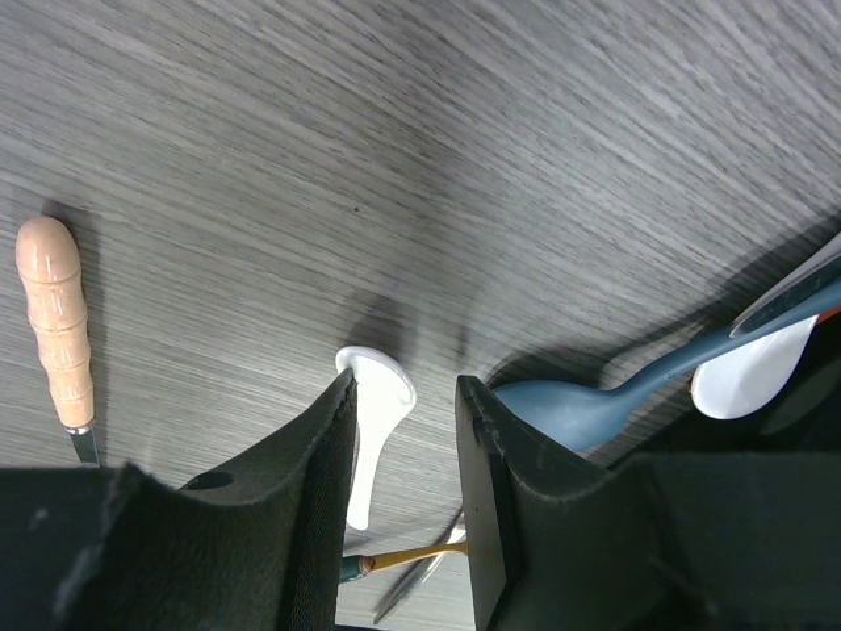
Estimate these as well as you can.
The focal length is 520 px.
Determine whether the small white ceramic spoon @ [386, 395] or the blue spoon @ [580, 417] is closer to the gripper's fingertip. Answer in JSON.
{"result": "small white ceramic spoon"}
